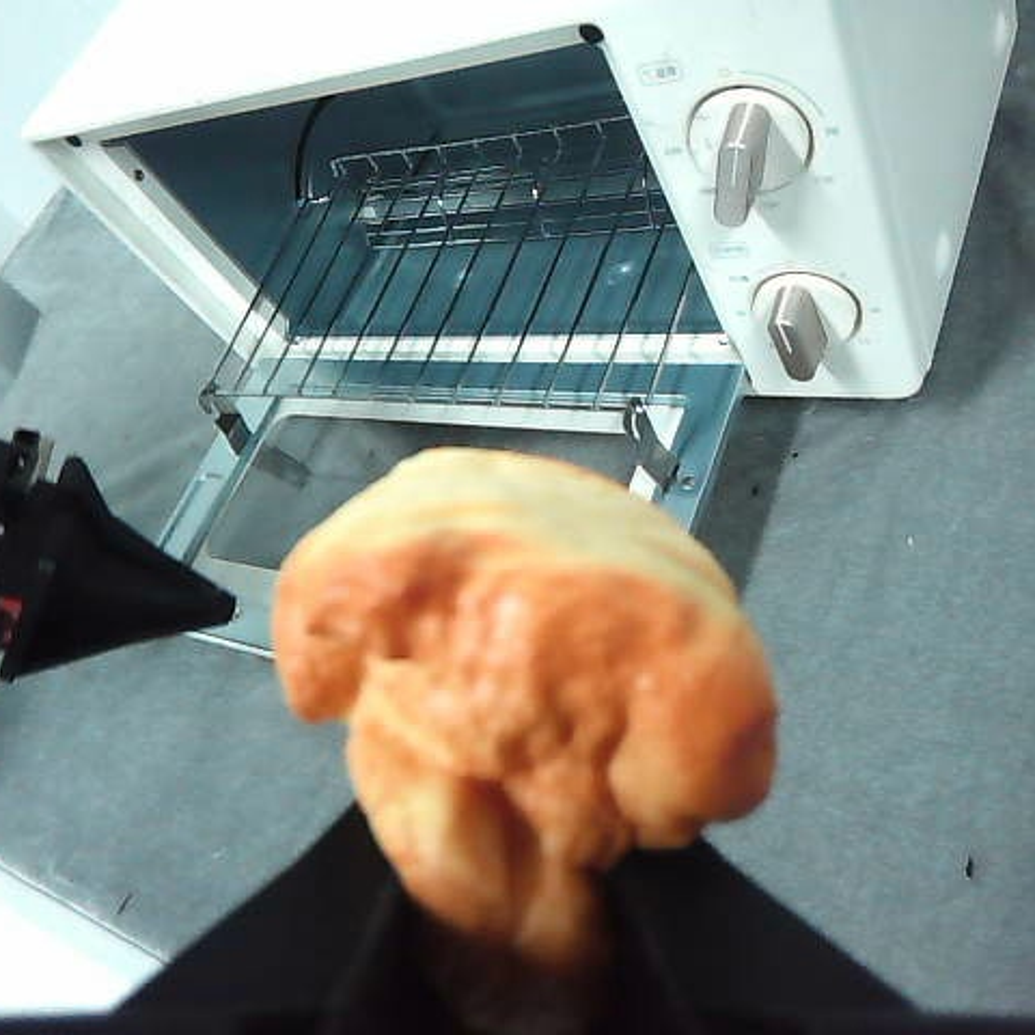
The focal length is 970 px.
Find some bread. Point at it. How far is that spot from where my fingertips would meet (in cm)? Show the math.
Where the fingertips would meet: pixel (512, 748), depth ≈ 12.3 cm
Bread: pixel (520, 682), depth ≈ 7.8 cm
Ahead = object depth - fingertip depth = 7.8 - 12.3 = -4.5 cm
Right of the fingertips ≈ 0.0 cm
Down from the fingertips ≈ -1.6 cm
Distance = √(ahead² + right² + down²) = √((-4.5)² + 0.0² + (-1.6)²) = 4.8 cm
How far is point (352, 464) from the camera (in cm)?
53.3
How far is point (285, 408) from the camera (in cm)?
54.8
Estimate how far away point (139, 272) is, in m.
0.774
